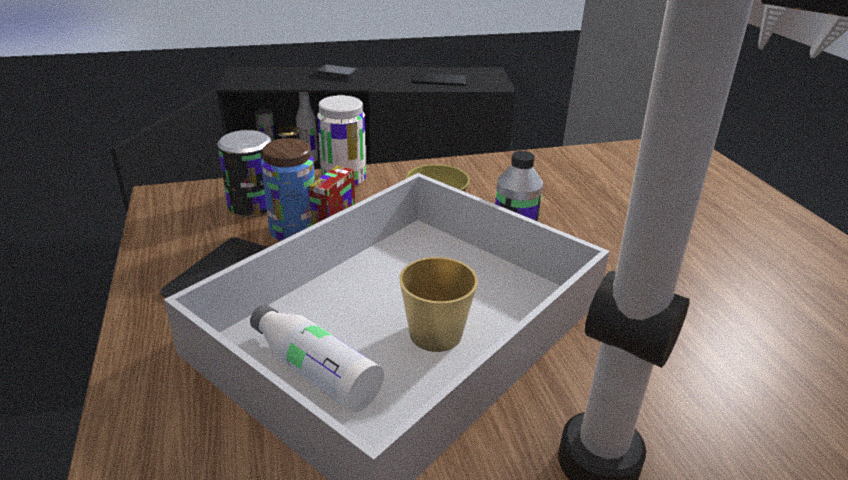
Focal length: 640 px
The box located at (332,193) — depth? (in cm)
86.0 cm.

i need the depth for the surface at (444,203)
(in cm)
89.7 cm.

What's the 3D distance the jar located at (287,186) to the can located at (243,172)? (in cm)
10.4 cm.

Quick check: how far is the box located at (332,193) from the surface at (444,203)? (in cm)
15.7 cm.

